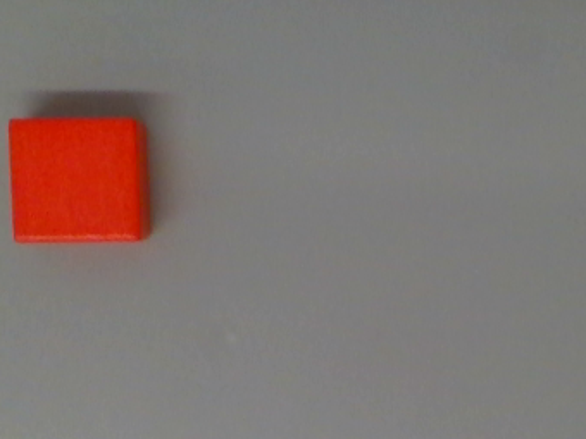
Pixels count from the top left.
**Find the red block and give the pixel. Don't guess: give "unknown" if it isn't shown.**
[80, 181]

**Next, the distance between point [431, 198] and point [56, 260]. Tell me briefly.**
Somewhere around 144 mm.

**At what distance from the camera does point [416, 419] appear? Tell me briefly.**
403 mm from the camera.

